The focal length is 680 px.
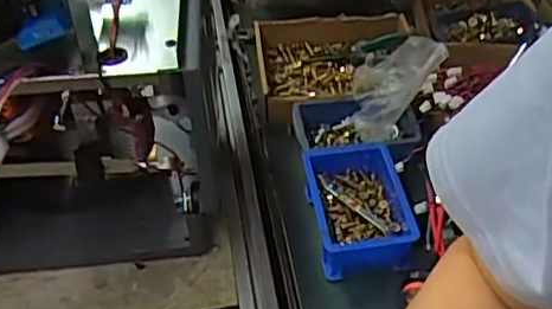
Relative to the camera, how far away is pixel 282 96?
2.876 ft

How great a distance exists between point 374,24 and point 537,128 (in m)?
0.706

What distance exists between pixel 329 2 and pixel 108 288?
1.968 ft

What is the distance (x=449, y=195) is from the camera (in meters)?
0.350

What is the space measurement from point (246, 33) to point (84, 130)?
13.49 inches

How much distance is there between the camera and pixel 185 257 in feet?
2.456

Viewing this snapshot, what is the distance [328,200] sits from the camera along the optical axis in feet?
2.448

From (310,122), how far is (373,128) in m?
0.076

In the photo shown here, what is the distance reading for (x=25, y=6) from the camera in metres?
0.579

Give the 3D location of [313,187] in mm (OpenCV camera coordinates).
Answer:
(43, 38, 766)

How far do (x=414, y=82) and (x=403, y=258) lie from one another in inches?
7.75

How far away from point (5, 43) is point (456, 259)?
40.8cm

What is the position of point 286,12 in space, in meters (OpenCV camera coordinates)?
(0.017, -0.229, 1.092)

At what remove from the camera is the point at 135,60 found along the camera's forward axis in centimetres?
68.8

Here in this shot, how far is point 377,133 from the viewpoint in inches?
32.08

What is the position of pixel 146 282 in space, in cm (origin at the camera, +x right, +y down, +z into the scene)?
(-13.6, 13.6, 73.5)

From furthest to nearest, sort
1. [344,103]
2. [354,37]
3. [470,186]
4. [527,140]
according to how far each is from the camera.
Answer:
1. [354,37]
2. [344,103]
3. [470,186]
4. [527,140]

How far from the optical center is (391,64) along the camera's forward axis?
804 mm

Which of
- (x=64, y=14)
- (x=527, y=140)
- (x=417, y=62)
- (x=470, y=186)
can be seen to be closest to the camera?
(x=527, y=140)

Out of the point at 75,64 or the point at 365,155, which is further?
the point at 365,155

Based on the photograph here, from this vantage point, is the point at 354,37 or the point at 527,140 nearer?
the point at 527,140

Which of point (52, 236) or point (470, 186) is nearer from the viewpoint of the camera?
point (470, 186)

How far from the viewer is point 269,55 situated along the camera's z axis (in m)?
0.972
